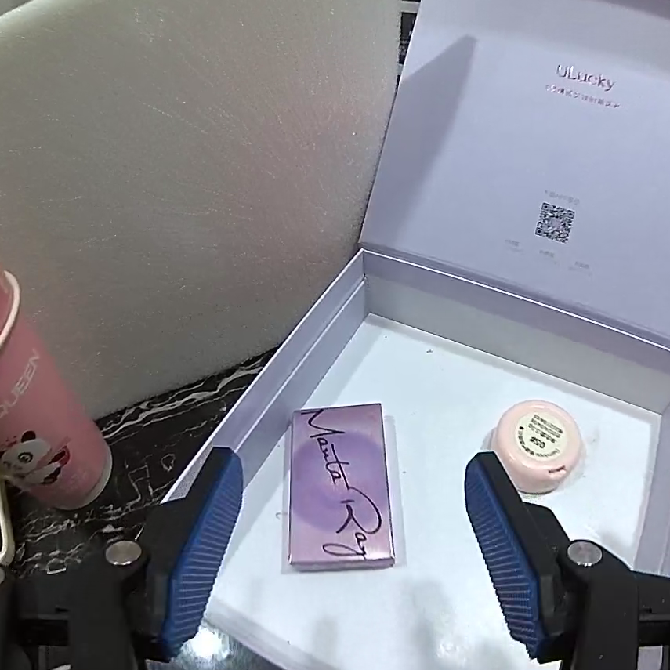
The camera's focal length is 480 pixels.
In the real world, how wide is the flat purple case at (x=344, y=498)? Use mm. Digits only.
53
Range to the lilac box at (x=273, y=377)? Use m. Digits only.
0.249
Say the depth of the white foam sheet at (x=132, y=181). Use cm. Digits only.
20.8
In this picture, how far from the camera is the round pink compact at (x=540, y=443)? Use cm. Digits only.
23.3
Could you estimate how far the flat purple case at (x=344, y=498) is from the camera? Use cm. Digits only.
23.0
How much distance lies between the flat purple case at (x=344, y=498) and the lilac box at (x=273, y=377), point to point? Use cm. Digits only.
7.3
